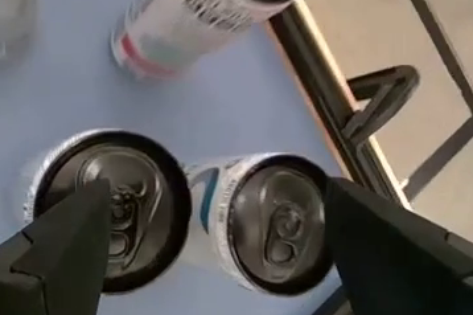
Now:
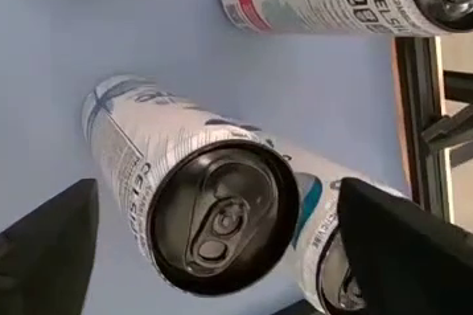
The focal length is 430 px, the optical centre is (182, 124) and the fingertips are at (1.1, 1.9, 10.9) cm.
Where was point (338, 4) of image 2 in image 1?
[185, 17]
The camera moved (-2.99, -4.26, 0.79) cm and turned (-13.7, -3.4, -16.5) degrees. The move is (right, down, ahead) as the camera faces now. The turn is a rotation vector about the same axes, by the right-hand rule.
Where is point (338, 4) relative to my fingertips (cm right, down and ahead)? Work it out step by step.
In image 1: (185, 17)
Lens distortion: small
Corrected for the turn = (185, 17) rotated by (13.7, 3.4, 16.5) degrees = (261, -91)
Shift in y = -91 − 4 = -95 px
Pixels from centre = -91 − 124 = -215 px
Depth = (focal length × move down − pixels from centre × move ahead) / shift = (430 × (-4.26) − (-215) × 0.79) / (-95) = (-1831.8 − (-169.85)) / (-95) = -1661.95 / (-95) = 17.5 cm
Right of the camera = (x − centre x) × depth / focal length = (338 − 182) × 17.5 / 430 = 6.3 cm
Down from the camera = (y − centre y) × depth / focal length = (4 − 124) × 17.5 / 430 = -4.9 cm
Offset = (right, down, depth) − fingertips = (6.3, -4.9, 17.5) − (1.1, 1.9, 10.9) = (5.2, -6.8, 6.6) cm
Between the fingers? no
